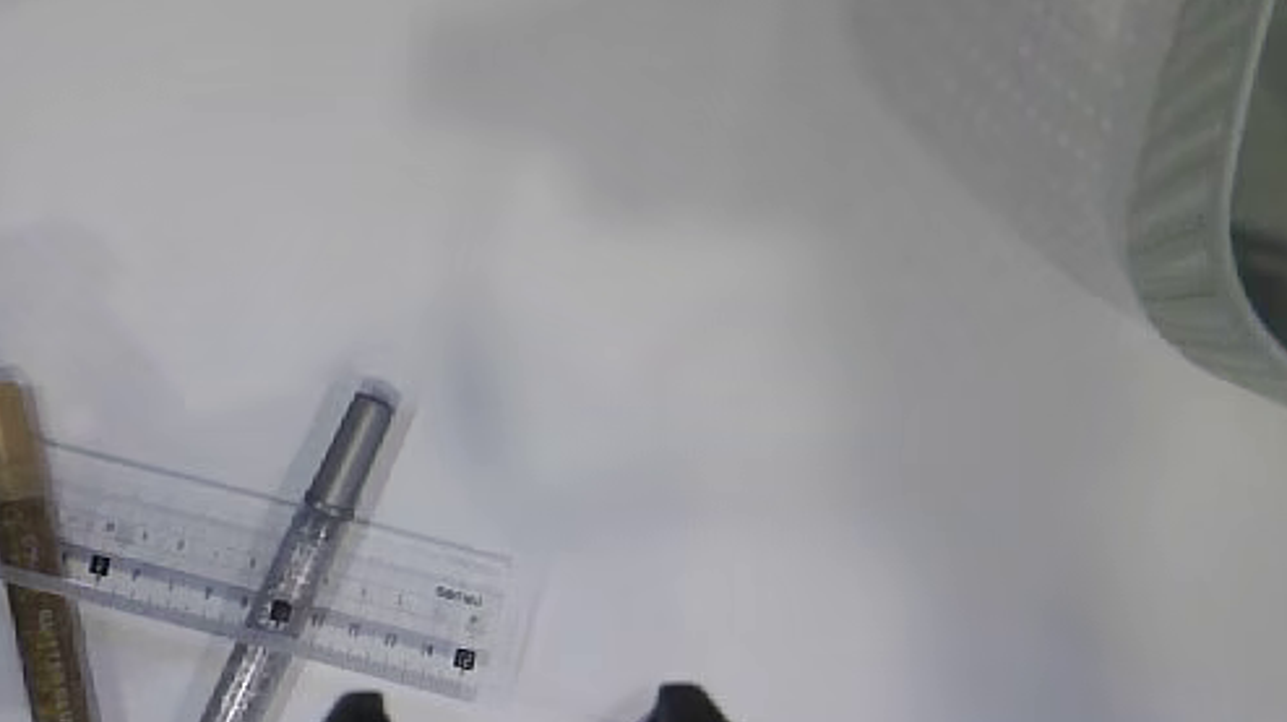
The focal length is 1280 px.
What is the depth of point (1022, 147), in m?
0.323
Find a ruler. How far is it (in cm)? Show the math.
Pixel: (168, 546)
Opposite edges: (194, 626), (230, 487)
Span in pixels = sqrt((230 - 194)**2 + (626 - 487)**2) = 144 px
True span ~ 3.9 cm
Distance = focal length * true span / span in pixels = 1280 * 3.9 / 144 = 34.7 cm
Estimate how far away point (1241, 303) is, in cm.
23.2
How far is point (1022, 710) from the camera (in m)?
0.328
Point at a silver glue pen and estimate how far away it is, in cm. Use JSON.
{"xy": [238, 712], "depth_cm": 34.5}
